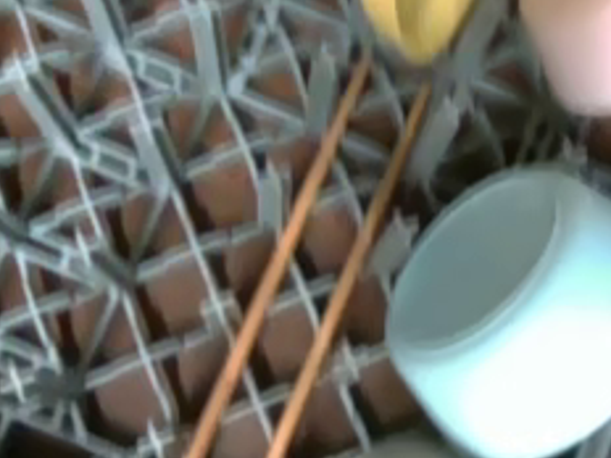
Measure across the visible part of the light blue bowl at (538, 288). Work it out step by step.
Actual span ≈ 10.5 cm
Edge pixels: (451, 438), (605, 196)
Span in pixels = √((605 − 451)² + (438 − 196)²) = 287 px
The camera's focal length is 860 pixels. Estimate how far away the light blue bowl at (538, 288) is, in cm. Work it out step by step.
Depth = focal length × actual span ÷ span in pixels = 860 × 10.5 ÷ 287 = 31.5 cm
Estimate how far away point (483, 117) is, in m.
0.42
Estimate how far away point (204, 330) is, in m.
0.39
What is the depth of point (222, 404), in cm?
37.6
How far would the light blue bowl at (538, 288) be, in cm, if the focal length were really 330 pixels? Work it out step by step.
Depth = focal length × actual span ÷ span in pixels = 330 × 10.5 ÷ 287 = 12.1 cm
